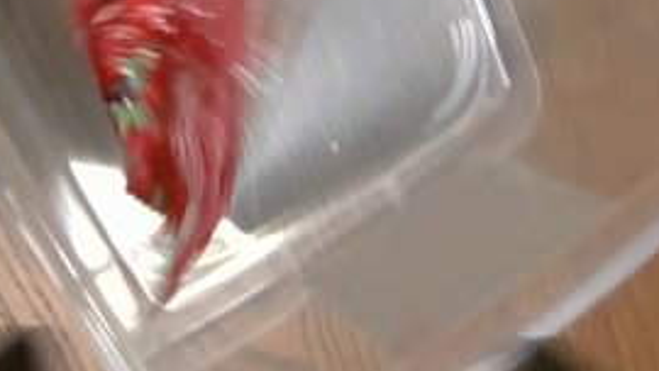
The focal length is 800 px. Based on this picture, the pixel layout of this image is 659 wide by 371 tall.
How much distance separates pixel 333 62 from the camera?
0.921ft

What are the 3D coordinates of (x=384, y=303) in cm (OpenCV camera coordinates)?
(1.6, 3.4, 23.9)

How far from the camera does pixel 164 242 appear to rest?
264 mm

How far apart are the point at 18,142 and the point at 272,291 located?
9.8cm

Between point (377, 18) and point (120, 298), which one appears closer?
point (120, 298)

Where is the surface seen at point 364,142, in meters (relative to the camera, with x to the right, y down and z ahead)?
(0.013, -0.016, 0.292)

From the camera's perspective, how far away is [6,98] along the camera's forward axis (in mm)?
235

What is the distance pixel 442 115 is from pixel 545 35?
48 millimetres

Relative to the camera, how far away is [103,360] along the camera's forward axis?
0.270 metres

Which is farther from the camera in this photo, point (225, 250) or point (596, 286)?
point (225, 250)

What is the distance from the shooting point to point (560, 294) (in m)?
0.207

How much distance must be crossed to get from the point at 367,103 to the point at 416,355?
4.30 inches

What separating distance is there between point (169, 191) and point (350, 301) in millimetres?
64

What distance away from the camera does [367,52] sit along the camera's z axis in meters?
0.286

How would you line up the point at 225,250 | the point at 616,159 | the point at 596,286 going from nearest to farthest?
the point at 596,286
the point at 616,159
the point at 225,250

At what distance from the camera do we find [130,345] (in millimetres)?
266

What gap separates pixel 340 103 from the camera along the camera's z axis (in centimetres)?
28.5

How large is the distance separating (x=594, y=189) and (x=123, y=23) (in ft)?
0.492

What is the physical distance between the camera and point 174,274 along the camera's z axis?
260 millimetres

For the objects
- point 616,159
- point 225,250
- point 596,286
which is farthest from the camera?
point 225,250

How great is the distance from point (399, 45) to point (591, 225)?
101 millimetres

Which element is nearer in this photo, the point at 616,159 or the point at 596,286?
the point at 596,286

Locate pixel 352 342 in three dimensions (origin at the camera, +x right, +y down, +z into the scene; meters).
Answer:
(0.006, 0.043, 0.226)
